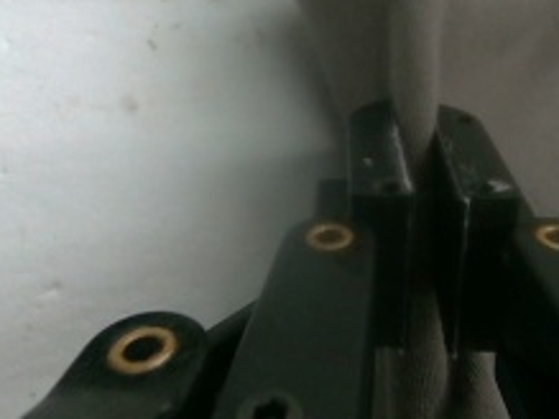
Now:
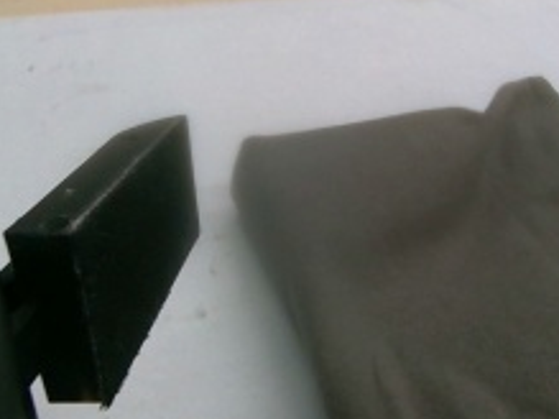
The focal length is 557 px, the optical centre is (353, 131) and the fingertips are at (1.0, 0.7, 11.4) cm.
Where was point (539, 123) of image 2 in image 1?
out of view
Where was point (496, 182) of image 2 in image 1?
[557, 10]
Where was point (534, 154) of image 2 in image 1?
out of view
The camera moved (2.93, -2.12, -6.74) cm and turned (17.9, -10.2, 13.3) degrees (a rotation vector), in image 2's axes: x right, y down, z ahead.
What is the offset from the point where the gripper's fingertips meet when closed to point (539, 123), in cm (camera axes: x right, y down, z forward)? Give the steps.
In image 1: out of view, so can't triangulate
Depth ≈ 27.2 cm
Right of the camera = (x - centre x) × depth / focal length = (539 - 353) × 27.2 / 557 = 9.1 cm
Down from the camera = (y - centre y) × depth / focal length = (123 - 131) × 27.2 / 557 = -0.4 cm
Offset = (right, down, depth) - fingertips = (9.1, -0.4, 27.2) - (1.0, 0.7, 11.4) = (8.1, -1.1, 15.8) cm
Between the fingers? no
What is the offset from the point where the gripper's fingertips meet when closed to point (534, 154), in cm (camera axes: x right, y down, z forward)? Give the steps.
In image 1: out of view, so can't triangulate
Depth ≈ 25.8 cm
Right of the camera = (x - centre x) × depth / focal length = (534 - 353) × 25.8 / 557 = 8.4 cm
Down from the camera = (y - centre y) × depth / focal length = (154 - 131) × 25.8 / 557 = 1.1 cm
Offset = (right, down, depth) - fingertips = (8.4, 1.1, 25.8) - (1.0, 0.7, 11.4) = (7.4, 0.4, 14.4) cm
Between the fingers? no
